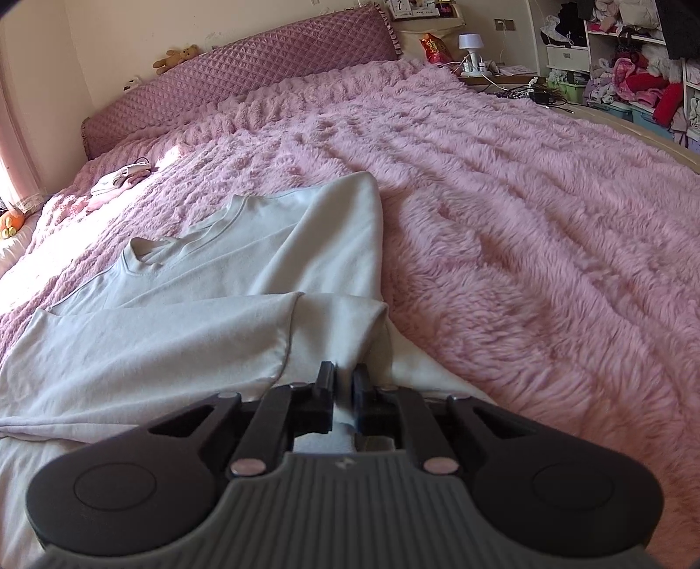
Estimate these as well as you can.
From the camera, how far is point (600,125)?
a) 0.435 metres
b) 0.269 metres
a
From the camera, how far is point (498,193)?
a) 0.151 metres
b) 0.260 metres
b
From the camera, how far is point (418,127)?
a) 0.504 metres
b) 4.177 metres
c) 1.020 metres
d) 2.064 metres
a
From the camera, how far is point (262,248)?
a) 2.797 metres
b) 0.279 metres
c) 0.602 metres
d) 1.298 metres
b
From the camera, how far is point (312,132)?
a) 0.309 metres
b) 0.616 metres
b
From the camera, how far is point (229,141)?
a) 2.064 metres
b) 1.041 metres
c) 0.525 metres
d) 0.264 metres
b
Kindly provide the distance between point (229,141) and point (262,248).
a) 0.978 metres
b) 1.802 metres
a
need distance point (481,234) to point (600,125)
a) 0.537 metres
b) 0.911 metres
a
